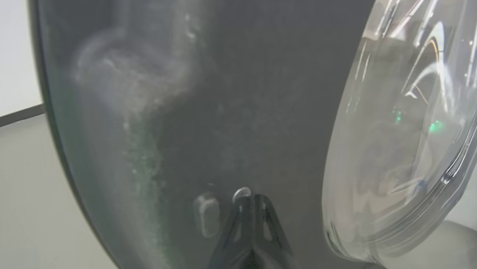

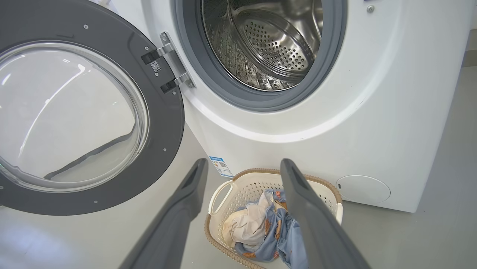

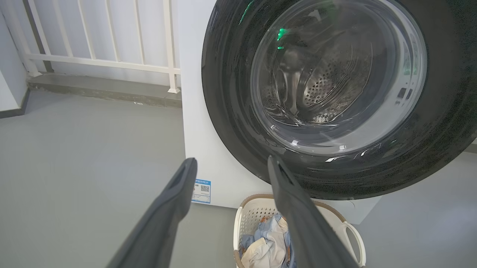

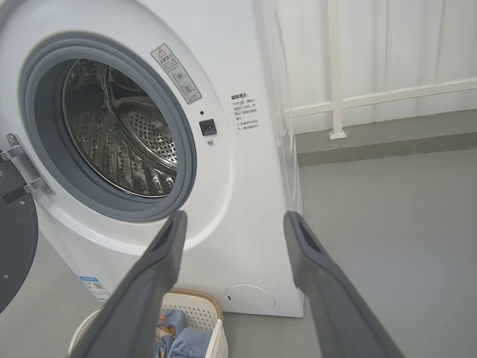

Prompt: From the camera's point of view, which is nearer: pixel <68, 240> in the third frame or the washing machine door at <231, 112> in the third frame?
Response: Should be the washing machine door at <231, 112> in the third frame.

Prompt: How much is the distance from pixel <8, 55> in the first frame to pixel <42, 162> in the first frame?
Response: My estimate is 49.4cm.

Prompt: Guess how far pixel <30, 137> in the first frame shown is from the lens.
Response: Around 112.9cm.

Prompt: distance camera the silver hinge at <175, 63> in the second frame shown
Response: 42.2cm from the camera.

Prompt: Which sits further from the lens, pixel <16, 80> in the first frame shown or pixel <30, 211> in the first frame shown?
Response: Looks like pixel <16, 80> in the first frame shown.

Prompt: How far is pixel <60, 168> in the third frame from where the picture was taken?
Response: Maybe 67.9cm.

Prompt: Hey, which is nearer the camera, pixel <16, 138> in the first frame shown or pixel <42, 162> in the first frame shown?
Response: Looks like pixel <42, 162> in the first frame shown.

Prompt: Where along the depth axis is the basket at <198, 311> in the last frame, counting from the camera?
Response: 47.9cm from the camera.

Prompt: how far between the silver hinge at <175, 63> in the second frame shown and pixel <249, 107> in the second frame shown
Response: 20.1cm or so.

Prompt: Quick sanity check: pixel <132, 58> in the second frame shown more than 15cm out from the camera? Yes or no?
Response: yes

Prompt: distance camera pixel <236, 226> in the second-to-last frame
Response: I'd estimate 40.7cm.

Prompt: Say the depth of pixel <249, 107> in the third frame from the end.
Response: I'd say 41.7cm.

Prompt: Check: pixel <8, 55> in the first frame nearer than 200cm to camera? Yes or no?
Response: yes

